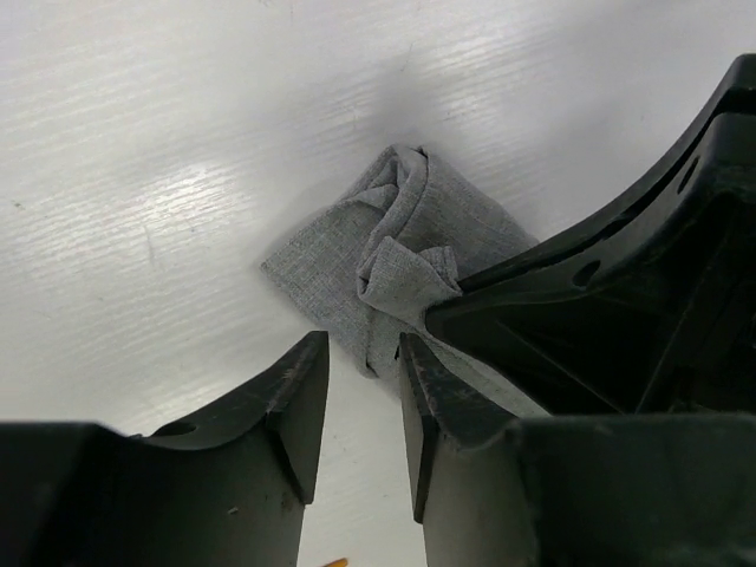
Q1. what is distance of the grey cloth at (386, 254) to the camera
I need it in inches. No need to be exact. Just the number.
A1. 6

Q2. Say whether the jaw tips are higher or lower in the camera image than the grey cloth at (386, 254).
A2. lower

